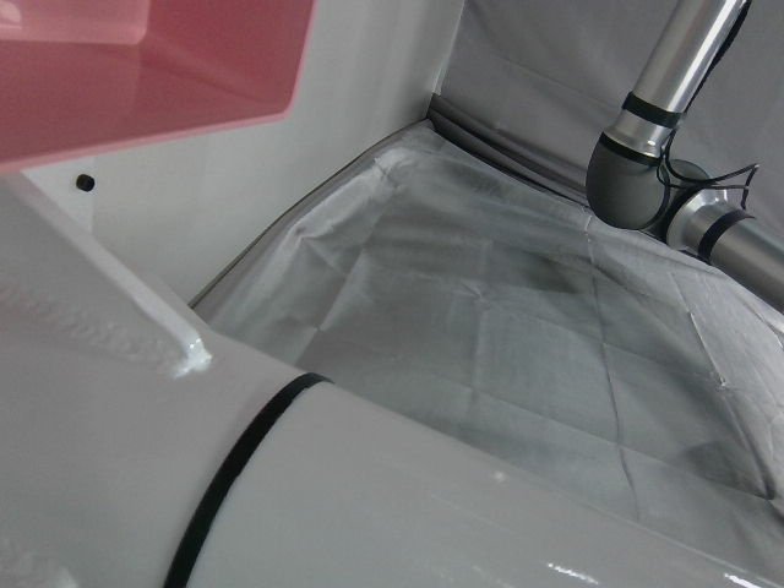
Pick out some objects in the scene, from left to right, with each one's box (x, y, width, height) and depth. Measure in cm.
1. pink plastic bin: [0, 0, 314, 173]; 26.6 cm
2. gray fabric sheet: [196, 124, 588, 458]; 78.4 cm
3. gray fabric sheet: [441, 0, 343, 233]; 125.1 cm

